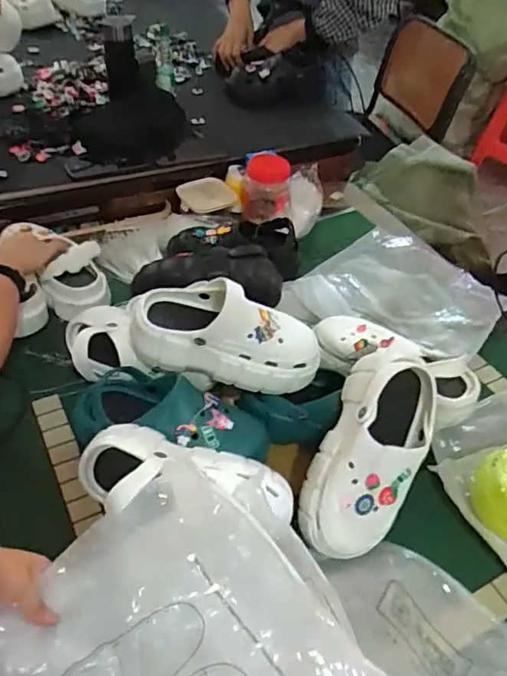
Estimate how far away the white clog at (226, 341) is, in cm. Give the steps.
Edge pixels: (128, 308), (320, 355)
Actual size ≈ 26.5 cm
Apparent size = √((320 − 128)² + (355 − 308)²) = 198 px
Focal length ≈ 550 px
Depth = focal length × actual size / apparent size = 550 × 26.5 / 198 = 73.6 cm
